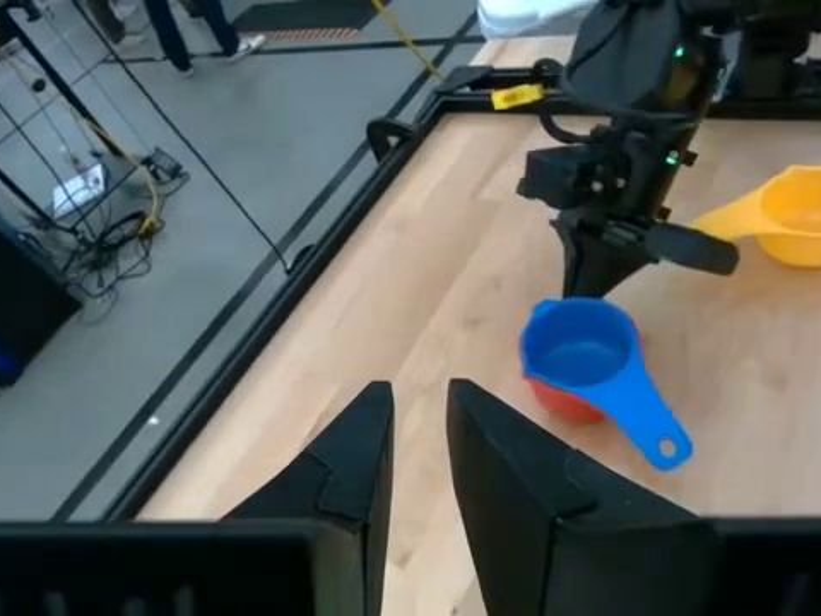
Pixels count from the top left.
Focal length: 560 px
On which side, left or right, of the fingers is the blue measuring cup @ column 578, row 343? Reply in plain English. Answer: To line up with the blue measuring cup @ column 578, row 343, the gripper must shift right.
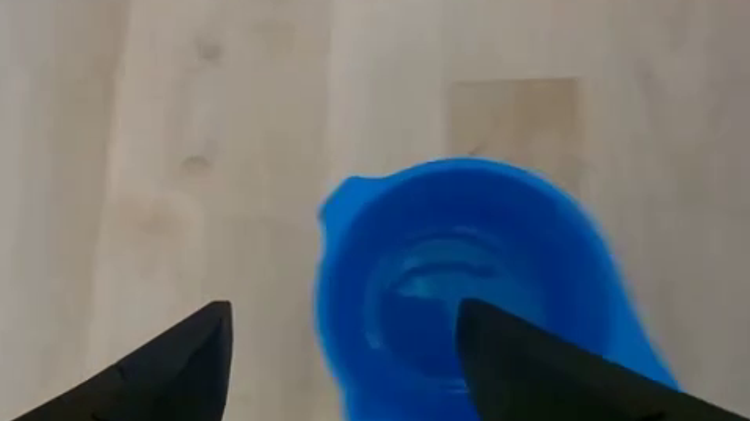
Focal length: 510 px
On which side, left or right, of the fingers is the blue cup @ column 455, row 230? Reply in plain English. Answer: To line up with the blue cup @ column 455, row 230, the gripper must shift right.
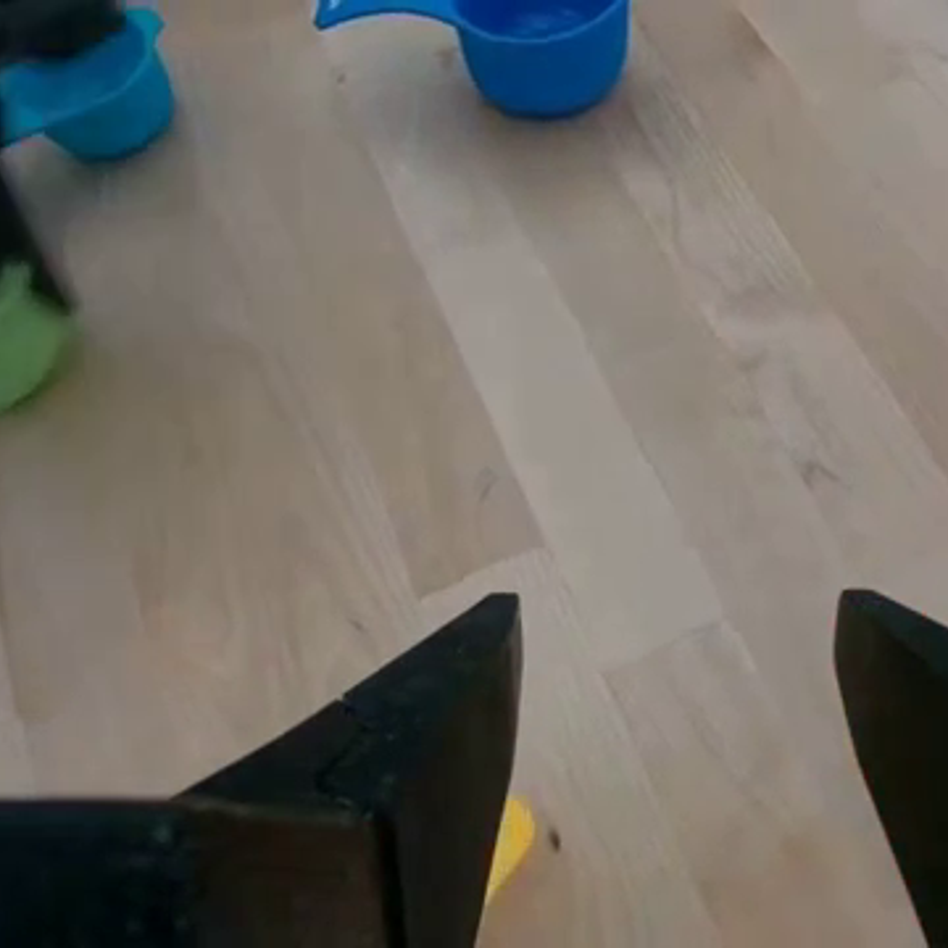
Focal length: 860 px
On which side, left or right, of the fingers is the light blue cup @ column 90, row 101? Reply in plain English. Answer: To line up with the light blue cup @ column 90, row 101, the gripper must shift left.
